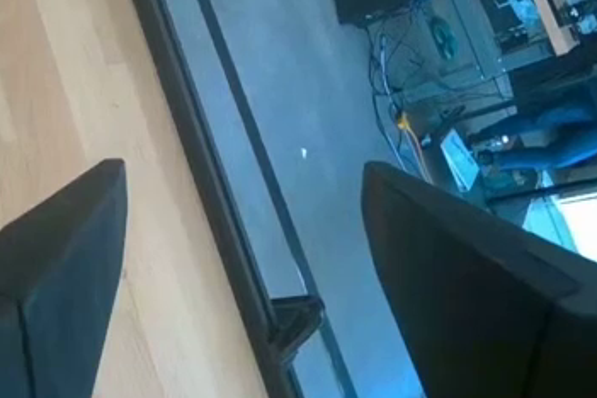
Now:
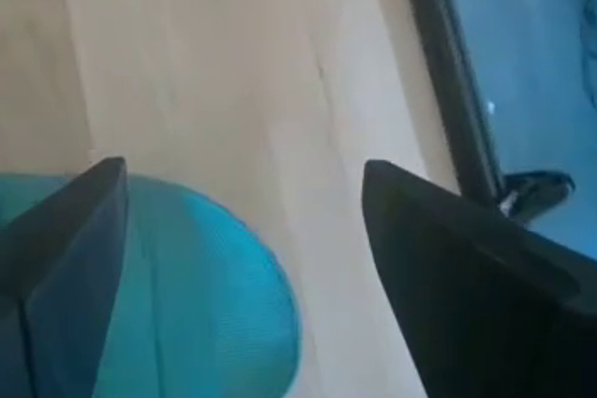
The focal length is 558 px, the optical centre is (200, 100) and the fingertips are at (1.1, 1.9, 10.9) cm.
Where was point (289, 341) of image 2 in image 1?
out of view
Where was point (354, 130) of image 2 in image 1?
[158, 306]
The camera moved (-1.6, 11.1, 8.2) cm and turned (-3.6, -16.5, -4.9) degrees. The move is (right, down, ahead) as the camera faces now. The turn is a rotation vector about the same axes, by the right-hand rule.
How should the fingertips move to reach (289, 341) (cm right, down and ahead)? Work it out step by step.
In image 1: out of view, so can't triangulate
Estimated depth ≈ 23.1 cm
Right of the camera = (x − centre x) × depth ÷ focal length = (289 − 200) × 23.1 ÷ 558 = 3.7 cm
Down from the camera = (y − centre y) × depth ÷ focal length = (341 − 100) × 23.1 ÷ 558 = 10.0 cm
Offset = (right, down, depth) − fingertips = (3.7, 10.0, 23.1) − (1.1, 1.9, 10.9) = (2.6, 8.1, 12.2) cm
Between the fingers? no
